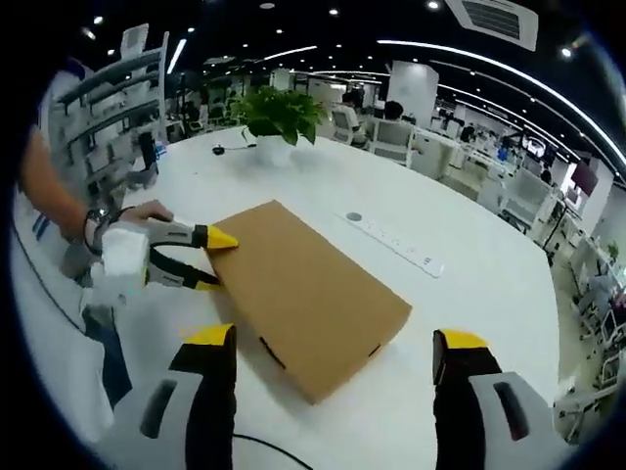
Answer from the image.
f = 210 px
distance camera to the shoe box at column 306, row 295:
0.22 m
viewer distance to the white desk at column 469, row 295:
0.35 m
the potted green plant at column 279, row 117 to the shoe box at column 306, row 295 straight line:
0.64 m
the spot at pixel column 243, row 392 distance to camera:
0.19 m
